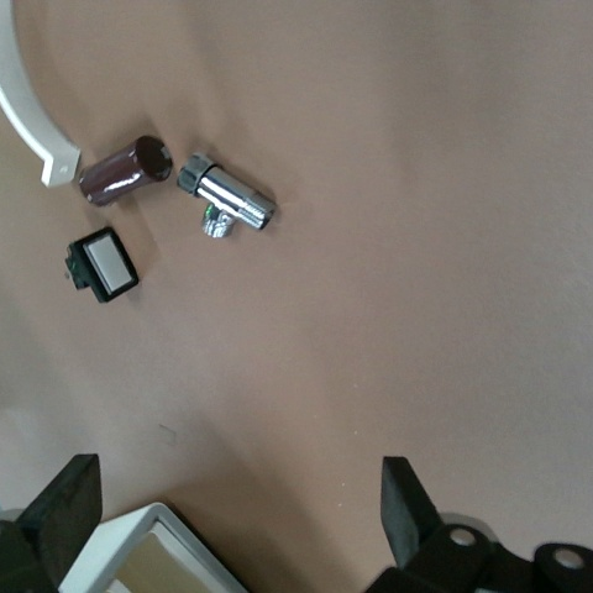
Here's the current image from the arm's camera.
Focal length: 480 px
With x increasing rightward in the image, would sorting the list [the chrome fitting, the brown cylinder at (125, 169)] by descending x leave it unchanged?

yes

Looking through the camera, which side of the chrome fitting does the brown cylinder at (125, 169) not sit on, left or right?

right

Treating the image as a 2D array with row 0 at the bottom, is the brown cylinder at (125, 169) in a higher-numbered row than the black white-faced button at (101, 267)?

yes

